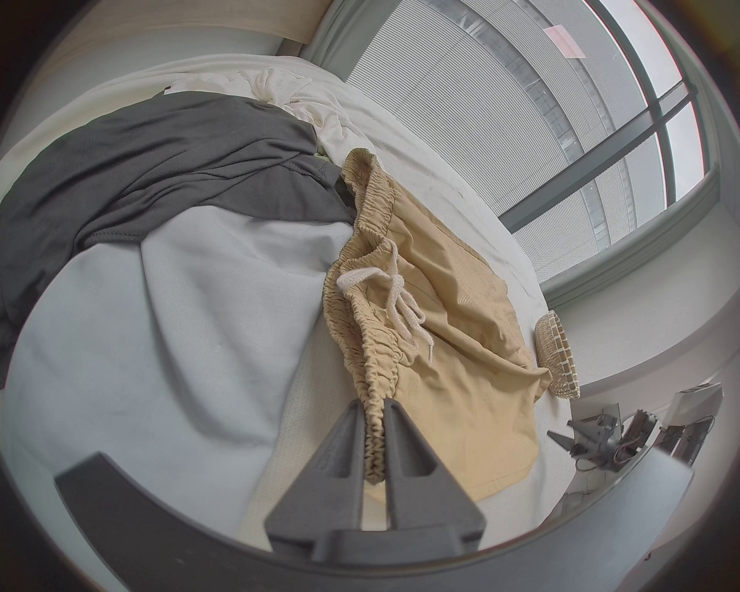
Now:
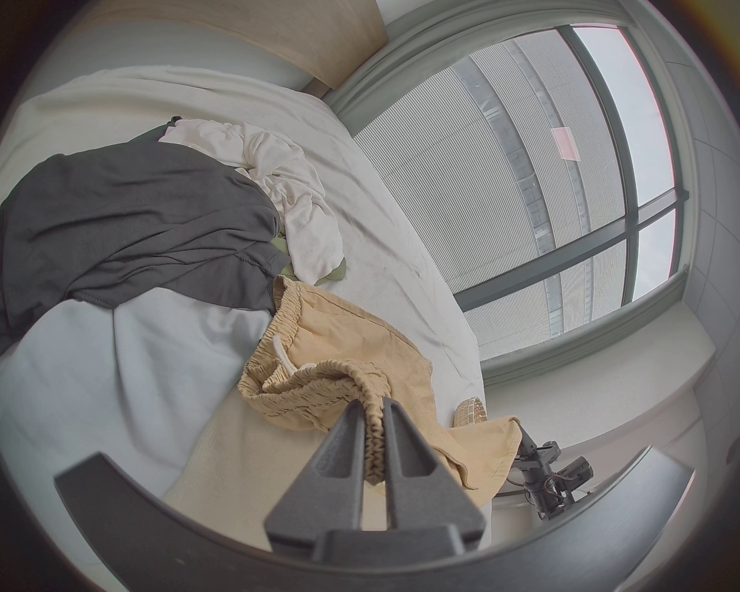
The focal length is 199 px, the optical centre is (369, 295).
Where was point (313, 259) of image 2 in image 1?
hidden
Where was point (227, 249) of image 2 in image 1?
[272, 158]
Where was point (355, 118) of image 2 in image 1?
[339, 64]
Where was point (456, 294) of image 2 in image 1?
[499, 217]
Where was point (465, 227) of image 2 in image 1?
[491, 143]
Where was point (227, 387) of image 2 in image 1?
[313, 314]
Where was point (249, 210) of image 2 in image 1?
[283, 122]
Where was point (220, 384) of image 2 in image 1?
[303, 313]
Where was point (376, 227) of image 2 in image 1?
[406, 151]
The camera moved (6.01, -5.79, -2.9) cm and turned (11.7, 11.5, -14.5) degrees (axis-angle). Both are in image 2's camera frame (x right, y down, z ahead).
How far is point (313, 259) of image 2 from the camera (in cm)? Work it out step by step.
Match in image 1: hidden, so can't triangulate
Estimated depth ≈ 28.9 cm
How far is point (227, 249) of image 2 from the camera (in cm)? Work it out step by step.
Match in image 1: (272, 158)
Lens distortion: too large to triangulate
Estimated depth ≈ 16.6 cm
